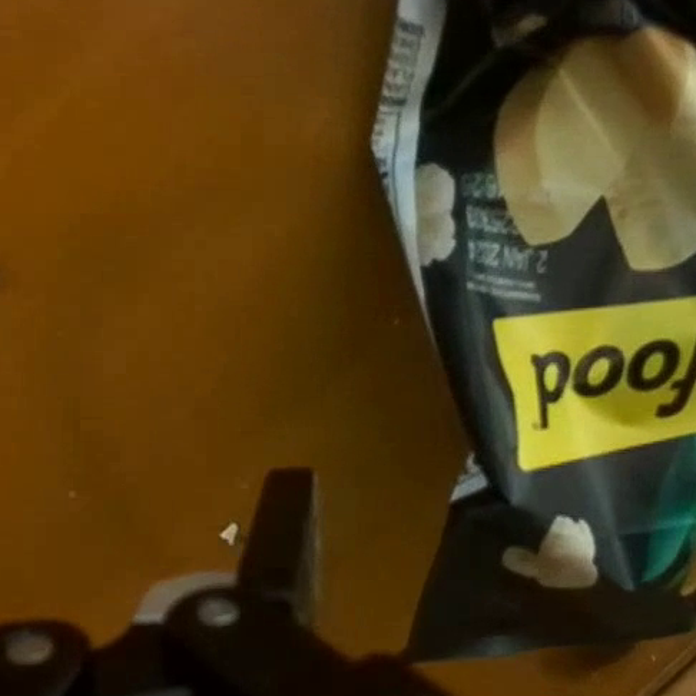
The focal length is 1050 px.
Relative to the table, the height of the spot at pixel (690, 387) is 0.038 metres.
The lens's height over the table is 0.184 metres.
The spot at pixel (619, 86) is 0.028 metres above the table.
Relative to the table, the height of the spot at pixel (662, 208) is 0.033 metres.
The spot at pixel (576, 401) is 0.034 metres above the table.
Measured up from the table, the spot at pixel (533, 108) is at 0.021 metres.
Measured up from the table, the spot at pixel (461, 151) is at 0.019 metres.
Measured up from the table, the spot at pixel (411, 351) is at 0.000 metres.
